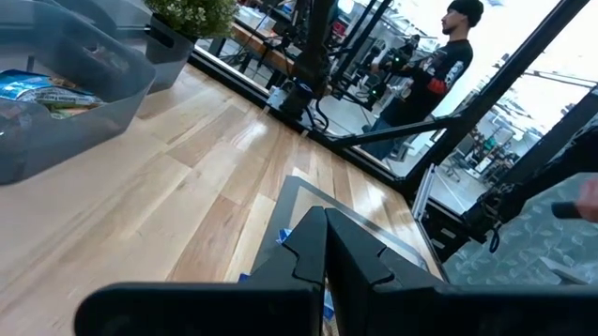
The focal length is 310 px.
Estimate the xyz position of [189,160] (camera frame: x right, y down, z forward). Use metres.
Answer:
(-0.147, -0.011, 0.408)

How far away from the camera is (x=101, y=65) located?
37.2 cm

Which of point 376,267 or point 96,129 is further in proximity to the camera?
point 96,129

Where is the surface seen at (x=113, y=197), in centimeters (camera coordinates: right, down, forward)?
(-17.6, 2.8, 28.7)

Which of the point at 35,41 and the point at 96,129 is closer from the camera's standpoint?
the point at 96,129

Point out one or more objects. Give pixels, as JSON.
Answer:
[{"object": "person", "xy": [439, 68]}]

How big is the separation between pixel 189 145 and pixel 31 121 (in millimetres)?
223

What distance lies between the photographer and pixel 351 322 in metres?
0.071

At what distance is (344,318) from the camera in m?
0.076

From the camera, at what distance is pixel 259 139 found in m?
0.603

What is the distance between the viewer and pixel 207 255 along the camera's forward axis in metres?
0.293

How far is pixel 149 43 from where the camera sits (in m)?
0.571

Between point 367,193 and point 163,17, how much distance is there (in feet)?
1.773

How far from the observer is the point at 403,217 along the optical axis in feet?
2.267

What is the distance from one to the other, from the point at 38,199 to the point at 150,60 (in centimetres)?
40.7

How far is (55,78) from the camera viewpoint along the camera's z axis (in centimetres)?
37.3

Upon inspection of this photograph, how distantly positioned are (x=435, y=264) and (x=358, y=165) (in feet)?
1.064

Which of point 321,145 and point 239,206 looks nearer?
point 239,206
